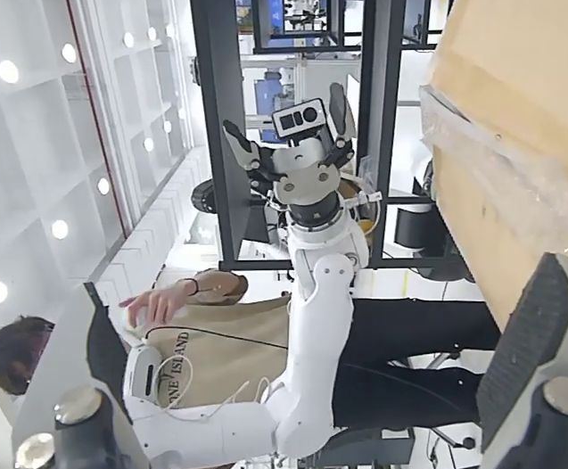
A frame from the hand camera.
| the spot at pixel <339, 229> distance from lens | 54 centimetres |
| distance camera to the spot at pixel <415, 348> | 101 centimetres |
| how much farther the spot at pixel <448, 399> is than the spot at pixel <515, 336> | 87 centimetres |
